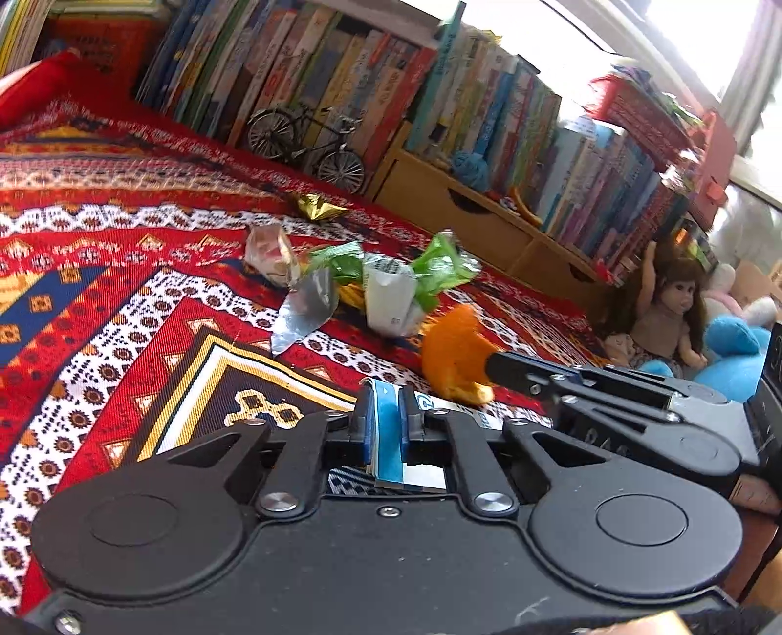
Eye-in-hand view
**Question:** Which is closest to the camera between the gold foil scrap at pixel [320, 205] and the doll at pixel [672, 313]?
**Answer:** gold foil scrap

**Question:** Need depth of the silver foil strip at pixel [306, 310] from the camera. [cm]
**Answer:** 21.6

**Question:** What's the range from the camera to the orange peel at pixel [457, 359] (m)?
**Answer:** 0.209

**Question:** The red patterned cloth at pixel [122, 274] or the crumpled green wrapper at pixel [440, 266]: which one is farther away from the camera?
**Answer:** crumpled green wrapper

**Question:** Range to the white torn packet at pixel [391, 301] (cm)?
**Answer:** 22.8

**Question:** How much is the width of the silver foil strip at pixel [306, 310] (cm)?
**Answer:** 2.9

